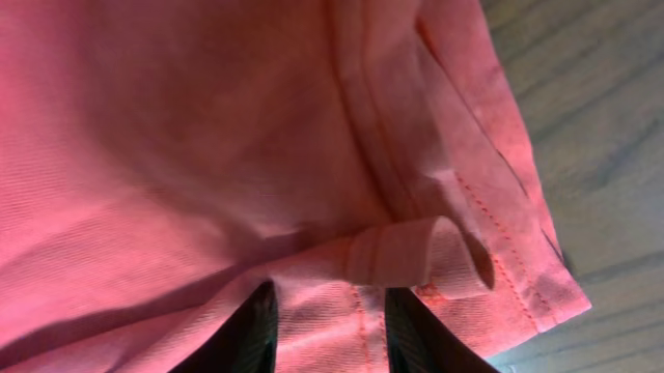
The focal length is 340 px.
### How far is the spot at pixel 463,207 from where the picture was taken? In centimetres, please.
8.9 cm

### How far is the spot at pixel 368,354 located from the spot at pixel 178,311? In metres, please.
0.061 m

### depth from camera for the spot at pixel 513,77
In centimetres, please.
8.1 cm

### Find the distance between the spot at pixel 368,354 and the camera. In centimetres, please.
10.9 cm

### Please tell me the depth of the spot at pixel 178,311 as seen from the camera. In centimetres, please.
10.2 cm

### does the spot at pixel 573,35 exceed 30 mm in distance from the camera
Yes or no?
yes

